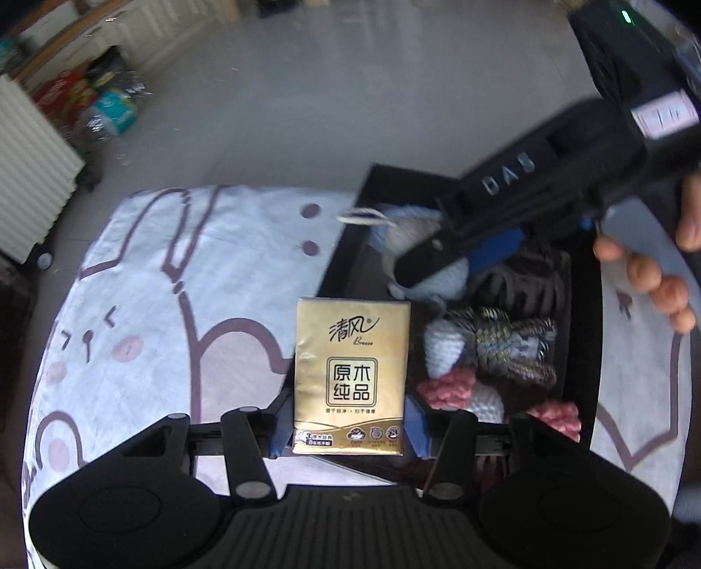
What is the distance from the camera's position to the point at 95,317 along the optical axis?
0.291 m

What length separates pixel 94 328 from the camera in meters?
0.286

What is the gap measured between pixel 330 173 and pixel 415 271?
0.443 meters

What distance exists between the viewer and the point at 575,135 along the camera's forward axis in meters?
0.068

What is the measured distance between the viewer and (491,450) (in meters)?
0.083

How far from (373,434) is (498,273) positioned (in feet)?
0.456

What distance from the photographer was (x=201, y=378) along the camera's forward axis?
24.7 cm

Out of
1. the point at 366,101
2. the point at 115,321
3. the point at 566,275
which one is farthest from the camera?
the point at 366,101

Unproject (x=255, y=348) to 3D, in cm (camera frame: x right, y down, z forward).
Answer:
(-7.3, 2.2, 24.9)

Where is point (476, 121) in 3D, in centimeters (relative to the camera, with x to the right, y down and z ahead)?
(26.4, -41.1, 55.0)

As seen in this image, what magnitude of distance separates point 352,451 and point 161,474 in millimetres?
92

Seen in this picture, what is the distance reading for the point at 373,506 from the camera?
56 millimetres

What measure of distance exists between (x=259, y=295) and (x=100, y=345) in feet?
0.654

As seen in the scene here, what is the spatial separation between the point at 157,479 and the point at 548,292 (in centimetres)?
23.7

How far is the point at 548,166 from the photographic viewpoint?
0.078m

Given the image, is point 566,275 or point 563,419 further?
point 566,275

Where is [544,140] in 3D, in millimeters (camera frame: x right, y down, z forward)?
(59, -54, 75)

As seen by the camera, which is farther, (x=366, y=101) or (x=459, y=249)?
(x=366, y=101)

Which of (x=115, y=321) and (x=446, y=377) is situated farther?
(x=115, y=321)

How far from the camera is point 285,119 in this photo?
2.039 feet

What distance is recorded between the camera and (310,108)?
0.628m

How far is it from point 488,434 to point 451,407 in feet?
0.252

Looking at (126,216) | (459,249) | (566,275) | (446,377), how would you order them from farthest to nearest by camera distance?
(126,216)
(566,275)
(446,377)
(459,249)
